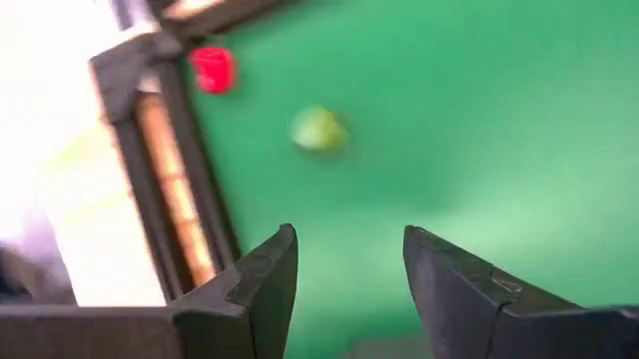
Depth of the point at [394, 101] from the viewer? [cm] 25.0 centimetres
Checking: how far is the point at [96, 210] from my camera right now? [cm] 31.2 centimetres
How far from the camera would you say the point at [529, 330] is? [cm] 5.1 centimetres
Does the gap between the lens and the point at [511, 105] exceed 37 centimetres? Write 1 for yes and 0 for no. 0
